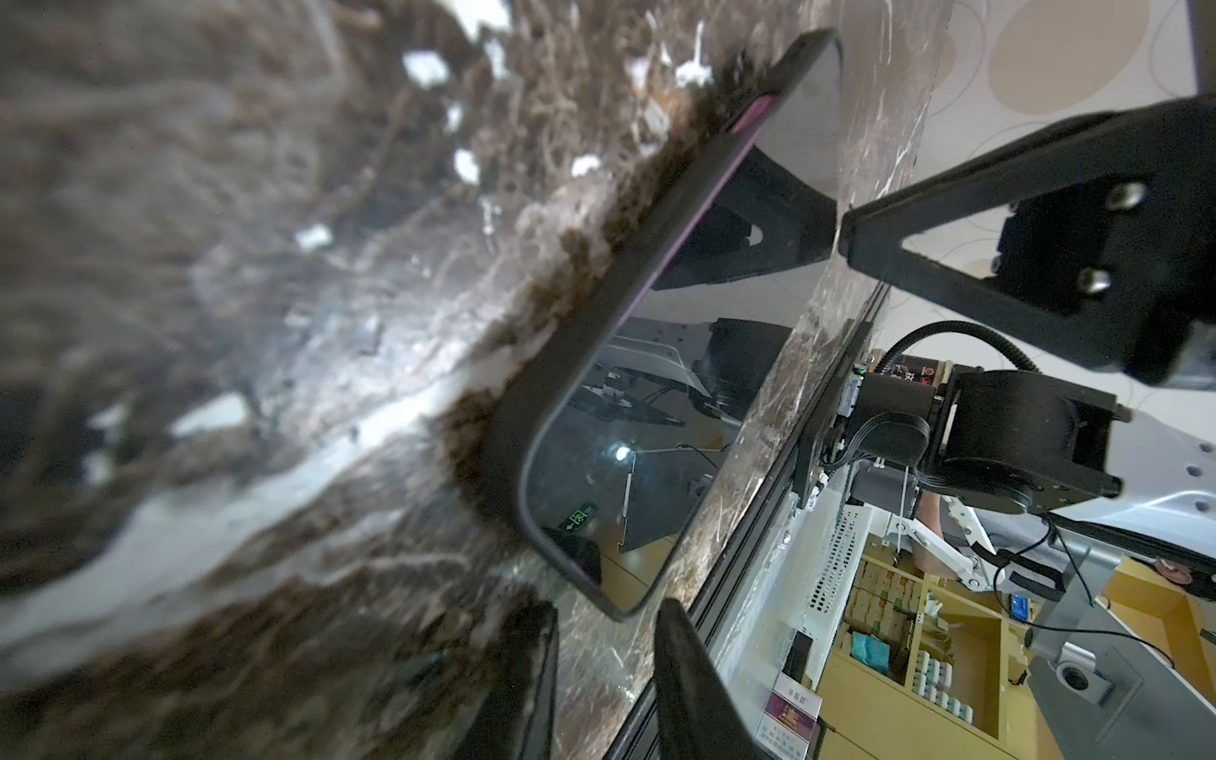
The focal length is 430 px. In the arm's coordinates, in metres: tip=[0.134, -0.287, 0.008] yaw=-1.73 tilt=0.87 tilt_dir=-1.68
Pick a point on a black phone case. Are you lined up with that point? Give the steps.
Black phone case: pixel (534, 384)
Going straight down, the gripper lands at: (598, 626)
Offset right in the picture ≈ -0.007 m
Offset up in the picture ≈ 0.056 m
Picture right, in the arm's axes = (cos(yaw), sin(yaw)) = (cos(-1.73), sin(-1.73)) = (-0.159, -0.987)
Picture up, in the arm's axes = (-sin(yaw), cos(yaw)) = (0.987, -0.159)
Move = offset right × picture right + offset up × picture up = -0.007 × (-0.159, -0.987) + 0.056 × (0.987, -0.159) = (0.056, -0.002) m
Goal = tip + move = (0.134, -0.287) + (0.056, -0.002) = (0.190, -0.289) m
Distance to move = √(0.056² + (-0.002)²) = 0.056 m
Lined up (within 0.02 m)? 0.056 ≥ 0.02, so no
